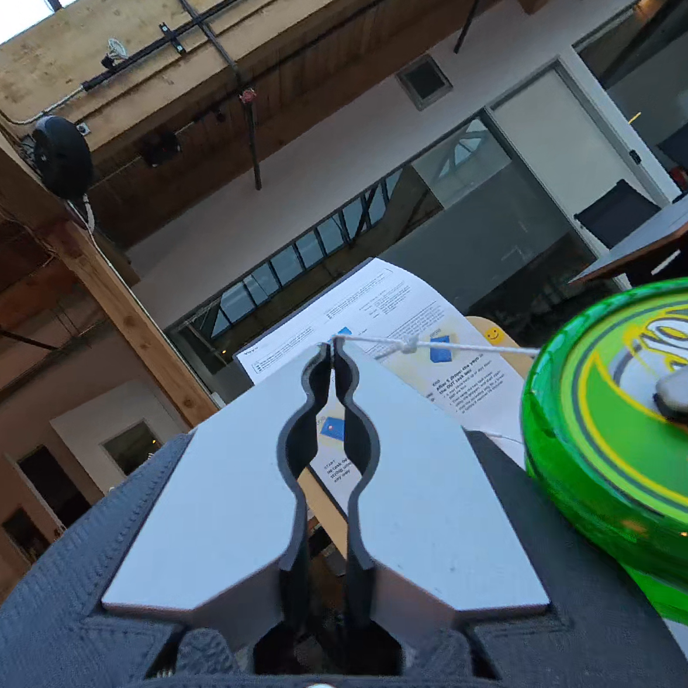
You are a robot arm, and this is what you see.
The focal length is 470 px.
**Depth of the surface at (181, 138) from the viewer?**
approx. 3941 millimetres

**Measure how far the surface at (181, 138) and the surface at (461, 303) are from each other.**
approx. 2829 millimetres

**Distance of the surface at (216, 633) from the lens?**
approx. 60 millimetres

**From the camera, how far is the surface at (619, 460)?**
approx. 69 millimetres

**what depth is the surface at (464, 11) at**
approx. 5015 millimetres

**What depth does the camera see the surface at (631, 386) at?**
approx. 77 millimetres

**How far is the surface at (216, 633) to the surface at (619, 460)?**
approx. 63 millimetres

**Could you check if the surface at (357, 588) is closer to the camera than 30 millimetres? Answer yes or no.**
no

